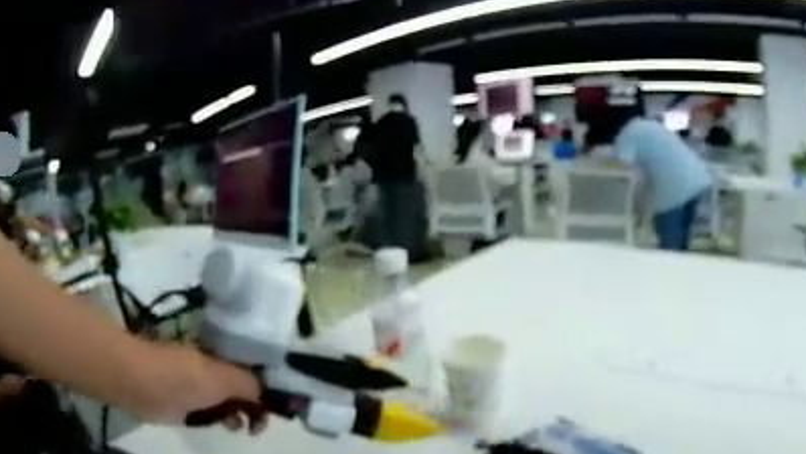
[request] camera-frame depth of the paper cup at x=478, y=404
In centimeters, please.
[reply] 42.4 cm.
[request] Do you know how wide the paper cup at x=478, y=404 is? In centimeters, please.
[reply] 5.4 cm.
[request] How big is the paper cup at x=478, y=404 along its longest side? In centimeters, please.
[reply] 10.3 cm.
